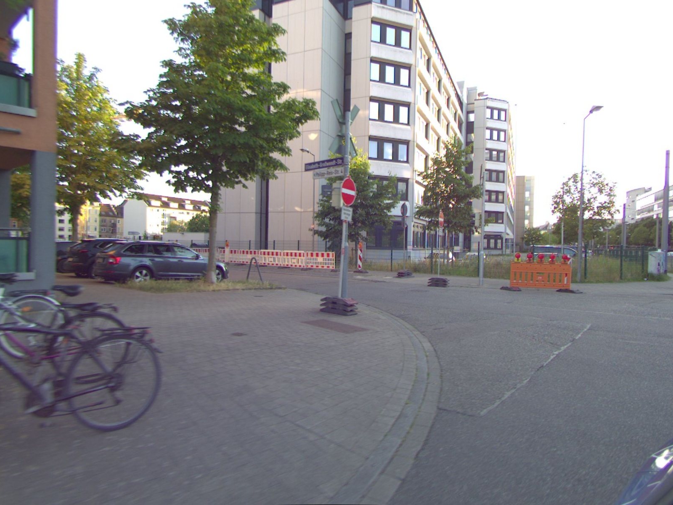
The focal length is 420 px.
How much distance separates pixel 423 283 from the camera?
16992mm

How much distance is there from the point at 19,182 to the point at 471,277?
68.7 ft

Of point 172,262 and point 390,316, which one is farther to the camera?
point 172,262

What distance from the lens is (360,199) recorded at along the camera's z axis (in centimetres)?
2933

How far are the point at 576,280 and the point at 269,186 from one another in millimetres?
23990

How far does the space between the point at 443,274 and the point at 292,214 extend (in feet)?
54.5

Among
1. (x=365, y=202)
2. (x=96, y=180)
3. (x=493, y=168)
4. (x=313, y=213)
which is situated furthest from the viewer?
(x=493, y=168)

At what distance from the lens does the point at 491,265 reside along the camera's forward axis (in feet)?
71.4

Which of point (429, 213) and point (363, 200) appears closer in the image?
point (429, 213)

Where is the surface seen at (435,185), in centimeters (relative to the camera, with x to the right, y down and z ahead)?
(549, -360, 2341)

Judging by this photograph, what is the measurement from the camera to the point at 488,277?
1917 cm

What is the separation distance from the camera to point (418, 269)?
74.5 feet

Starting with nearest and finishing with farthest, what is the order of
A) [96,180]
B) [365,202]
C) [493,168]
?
[96,180] < [365,202] < [493,168]

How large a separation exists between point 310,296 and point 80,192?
1555cm

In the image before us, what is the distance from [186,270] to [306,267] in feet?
35.5

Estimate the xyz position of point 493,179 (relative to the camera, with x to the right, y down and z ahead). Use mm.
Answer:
(24562, -11091, 65831)

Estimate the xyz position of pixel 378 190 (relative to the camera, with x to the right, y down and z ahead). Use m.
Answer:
(2.86, -4.10, 28.81)

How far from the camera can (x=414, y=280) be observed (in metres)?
18.5

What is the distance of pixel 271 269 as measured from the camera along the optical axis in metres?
24.1

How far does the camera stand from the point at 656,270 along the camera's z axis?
2138 cm

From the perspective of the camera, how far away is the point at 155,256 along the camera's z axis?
13547 mm

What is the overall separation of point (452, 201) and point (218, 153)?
15.4m

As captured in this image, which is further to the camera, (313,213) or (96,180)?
(313,213)
